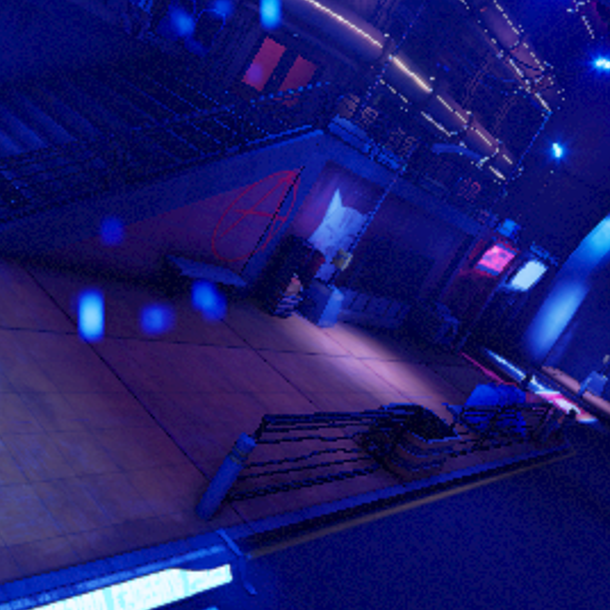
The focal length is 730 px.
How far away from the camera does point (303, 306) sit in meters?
20.9

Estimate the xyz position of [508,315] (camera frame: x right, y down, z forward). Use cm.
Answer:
(962, 2, 3856)

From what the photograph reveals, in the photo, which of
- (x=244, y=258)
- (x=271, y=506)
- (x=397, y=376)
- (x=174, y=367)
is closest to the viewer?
(x=271, y=506)

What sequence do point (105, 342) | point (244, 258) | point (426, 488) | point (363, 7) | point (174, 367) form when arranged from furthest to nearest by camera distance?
point (363, 7) → point (244, 258) → point (426, 488) → point (174, 367) → point (105, 342)

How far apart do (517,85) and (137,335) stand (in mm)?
32338

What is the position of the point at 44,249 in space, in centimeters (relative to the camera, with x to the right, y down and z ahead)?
(-475, -102, 1280)

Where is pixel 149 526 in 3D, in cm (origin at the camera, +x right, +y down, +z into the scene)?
(-175, 229, 841)

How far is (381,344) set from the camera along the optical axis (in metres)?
23.4

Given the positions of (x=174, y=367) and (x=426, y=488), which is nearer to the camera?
(x=174, y=367)

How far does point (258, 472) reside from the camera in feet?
36.4

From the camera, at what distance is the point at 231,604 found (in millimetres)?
8570

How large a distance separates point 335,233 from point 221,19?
11.4m

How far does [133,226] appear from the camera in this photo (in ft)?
46.9

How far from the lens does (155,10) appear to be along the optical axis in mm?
28189

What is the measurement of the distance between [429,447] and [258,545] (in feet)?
16.9

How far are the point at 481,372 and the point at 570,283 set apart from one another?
403 inches

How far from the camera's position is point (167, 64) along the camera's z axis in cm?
1998

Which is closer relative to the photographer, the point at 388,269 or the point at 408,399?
the point at 408,399

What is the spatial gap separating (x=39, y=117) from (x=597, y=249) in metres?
29.8

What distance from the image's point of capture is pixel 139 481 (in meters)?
9.03

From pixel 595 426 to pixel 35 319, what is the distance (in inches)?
1107

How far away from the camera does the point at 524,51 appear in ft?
117

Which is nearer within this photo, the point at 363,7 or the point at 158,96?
the point at 158,96
